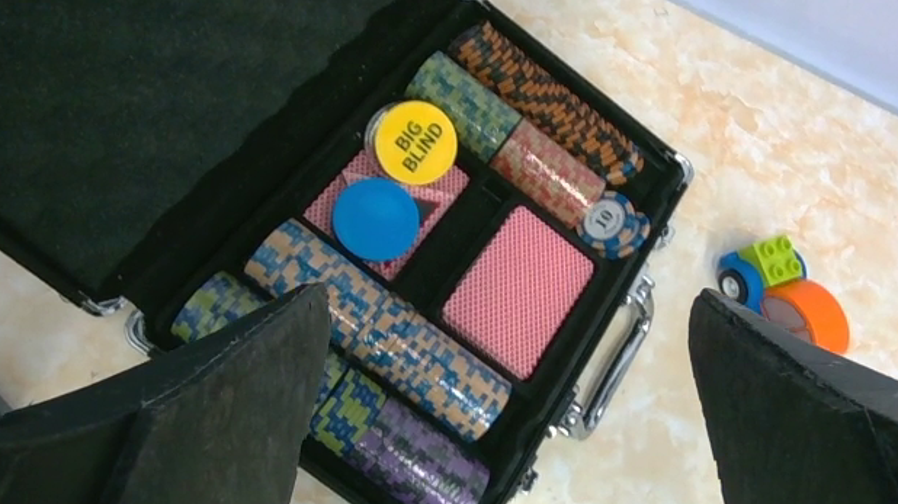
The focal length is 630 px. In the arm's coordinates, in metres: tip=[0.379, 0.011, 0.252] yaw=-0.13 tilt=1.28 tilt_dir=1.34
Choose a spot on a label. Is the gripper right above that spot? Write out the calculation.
Label: pixel (413, 140)
Spot straight below the gripper: (379, 398)
Error right in the image: about 0.009 m
Error up in the image: about 0.152 m
Image right, in the arm's axes = (cos(yaw), sin(yaw)) = (cos(-0.13), sin(-0.13)) = (0.992, -0.130)
Image up, in the arm's axes = (-sin(yaw), cos(yaw)) = (0.130, 0.992)
Move = error right * image right + error up * image up = 0.009 * (0.992, -0.130) + 0.152 * (0.130, 0.992) = (0.029, 0.150) m
Target = tip + move = (0.379, 0.011) + (0.029, 0.150) = (0.408, 0.161) m
Distance to move = sqrt(0.029^2 + 0.150^2) = 0.153 m
Lined up (within 0.02 m)? 0.153 >= 0.02, so no
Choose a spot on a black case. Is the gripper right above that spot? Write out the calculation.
Black case: pixel (156, 35)
Spot straight below the gripper: (379, 398)
Error right in the image: about -0.116 m
Error up in the image: about 0.133 m
Image right, in the arm's axes = (cos(yaw), sin(yaw)) = (cos(-0.13), sin(-0.13)) = (0.992, -0.130)
Image up, in the arm's axes = (-sin(yaw), cos(yaw)) = (0.130, 0.992)
Move = error right * image right + error up * image up = -0.116 * (0.992, -0.130) + 0.133 * (0.130, 0.992) = (-0.098, 0.147) m
Target = tip + move = (0.379, 0.011) + (-0.098, 0.147) = (0.281, 0.158) m
Distance to move = sqrt((-0.098)^2 + 0.147^2) = 0.177 m
Lined up (within 0.02 m)? 0.177 >= 0.02, so no
